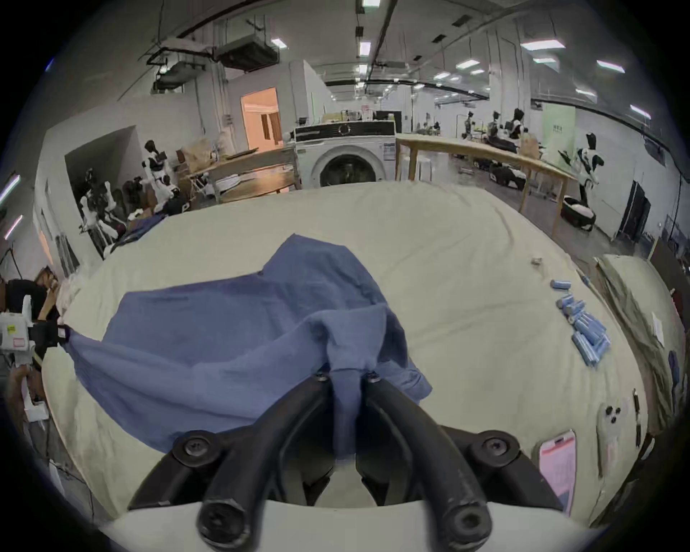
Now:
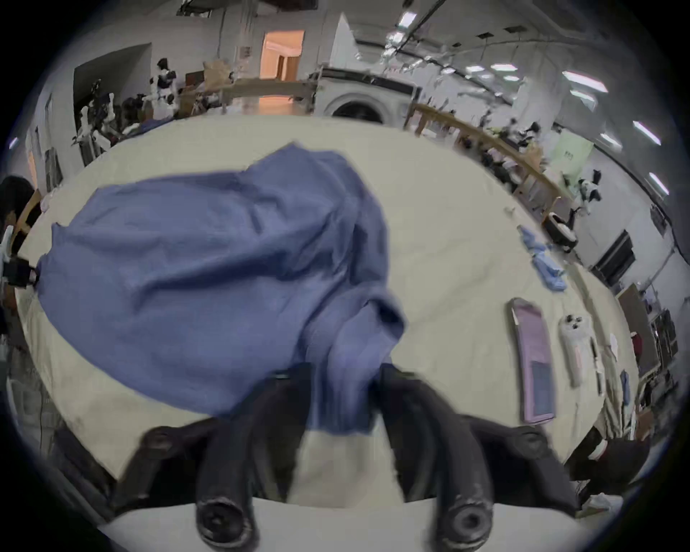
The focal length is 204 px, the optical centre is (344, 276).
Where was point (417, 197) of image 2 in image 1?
[428, 326]
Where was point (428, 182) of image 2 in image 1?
[440, 281]
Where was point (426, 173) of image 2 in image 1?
[434, 261]
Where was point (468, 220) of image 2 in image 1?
[495, 330]
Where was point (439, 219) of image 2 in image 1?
[458, 357]
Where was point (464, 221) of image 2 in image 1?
[490, 337]
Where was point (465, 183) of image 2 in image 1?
[483, 247]
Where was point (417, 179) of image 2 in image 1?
[425, 282]
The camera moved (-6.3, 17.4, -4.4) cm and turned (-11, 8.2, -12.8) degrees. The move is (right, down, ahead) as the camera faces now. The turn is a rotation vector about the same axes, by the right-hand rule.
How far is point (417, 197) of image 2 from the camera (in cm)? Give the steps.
Same point in image 1: (428, 326)
Lens distortion: too large to triangulate
Depth ~ 32.4 cm
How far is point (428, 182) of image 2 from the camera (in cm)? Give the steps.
Same point in image 1: (440, 281)
Lens distortion: too large to triangulate
Depth ~ 37.9 cm
